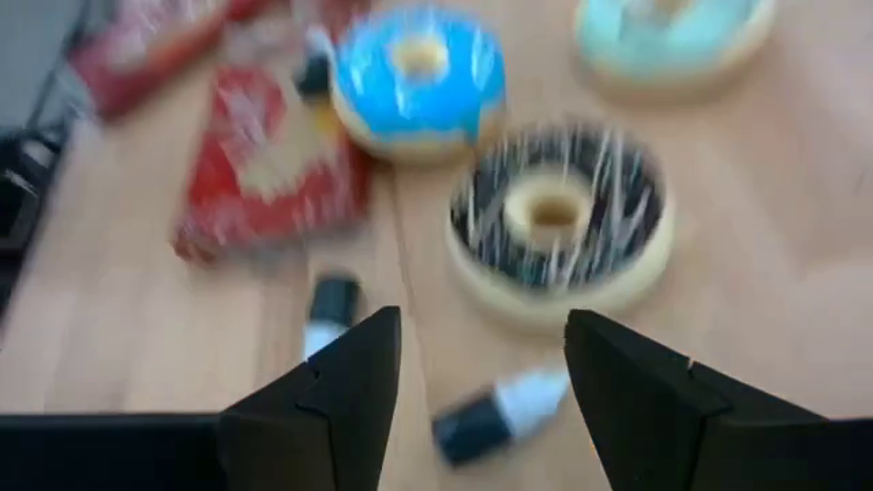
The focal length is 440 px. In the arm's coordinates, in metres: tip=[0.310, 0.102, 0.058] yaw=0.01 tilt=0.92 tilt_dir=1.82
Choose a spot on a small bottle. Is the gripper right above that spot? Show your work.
Small bottle: pixel (501, 416)
Going straight down, the gripper lands at: (516, 375)
Gap right in the picture ≈ -0.005 m
Gap up in the picture ≈ -0.014 m
Picture right, in the arm's axes = (cos(yaw), sin(yaw)) = (cos(0.01), sin(0.01)) = (1.000, 0.010)
Picture up, in the arm's axes = (-sin(yaw), cos(yaw)) = (-0.010, 1.000)
Move = gap right × picture right + gap up × picture up = -0.005 × (1.000, 0.010) + (-0.014) × (-0.010, 1.000) = (-0.005, -0.014) m
New position = tip + move = (0.310, 0.102) + (-0.005, -0.014) = (0.305, 0.088) m
Length of the move = √((-0.005)² + (-0.014)²) = 0.015 m
Lined up (within 0.02 m)? 0.015 < 0.02, so yes
